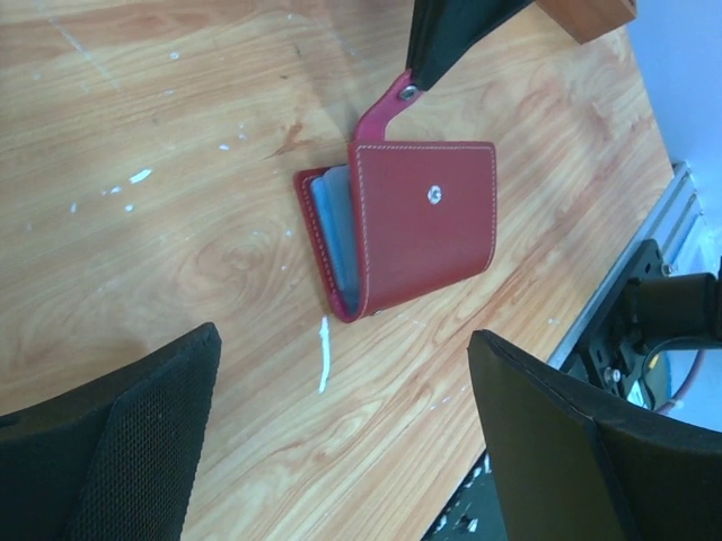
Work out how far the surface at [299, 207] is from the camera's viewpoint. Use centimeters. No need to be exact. I'd estimate 22cm.
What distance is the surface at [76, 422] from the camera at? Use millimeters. I'd estimate 74mm.
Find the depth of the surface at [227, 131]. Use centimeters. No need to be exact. Depth: 20cm.
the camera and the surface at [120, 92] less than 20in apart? Yes
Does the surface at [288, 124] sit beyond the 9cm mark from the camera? Yes
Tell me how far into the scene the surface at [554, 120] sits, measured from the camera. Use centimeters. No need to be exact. I'd say 41cm.
